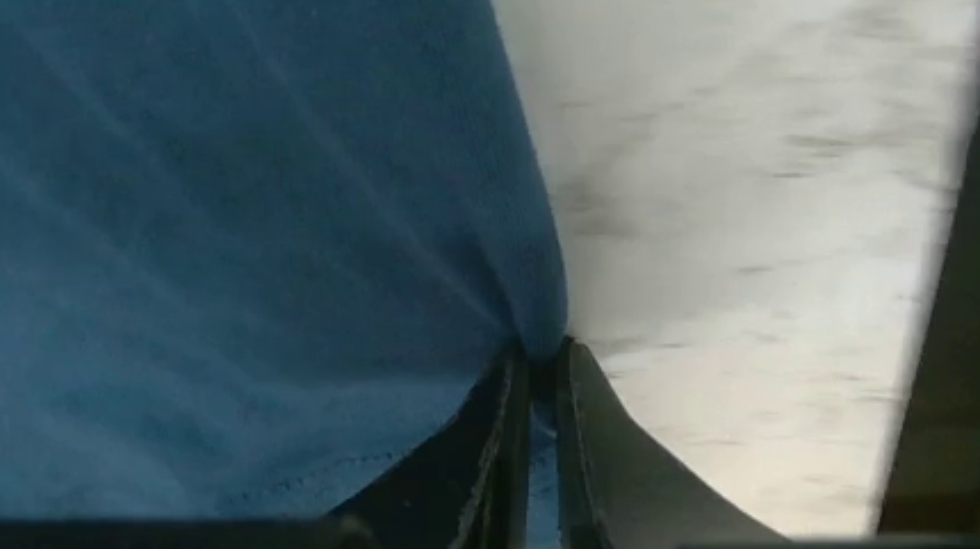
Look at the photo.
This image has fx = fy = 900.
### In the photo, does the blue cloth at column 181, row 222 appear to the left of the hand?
yes

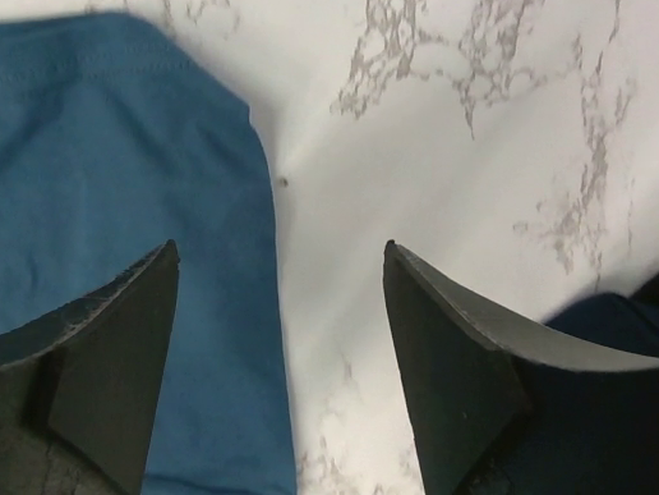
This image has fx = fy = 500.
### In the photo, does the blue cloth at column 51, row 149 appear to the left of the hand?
yes

